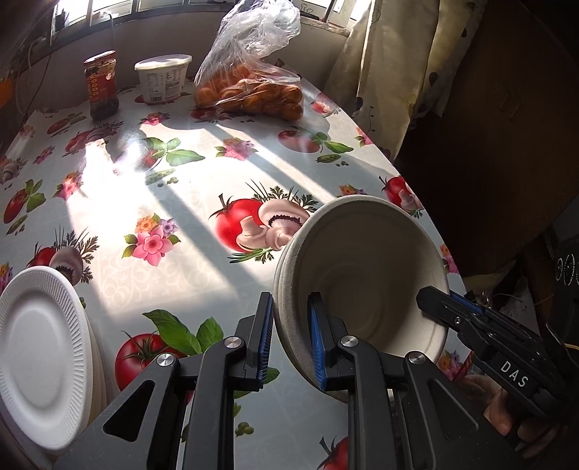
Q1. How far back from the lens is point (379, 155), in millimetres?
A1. 341 millimeters

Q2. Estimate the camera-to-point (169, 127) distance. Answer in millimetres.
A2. 281 millimeters

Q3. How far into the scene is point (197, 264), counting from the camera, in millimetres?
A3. 184 millimeters

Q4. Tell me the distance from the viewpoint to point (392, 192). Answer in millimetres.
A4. 317 millimeters

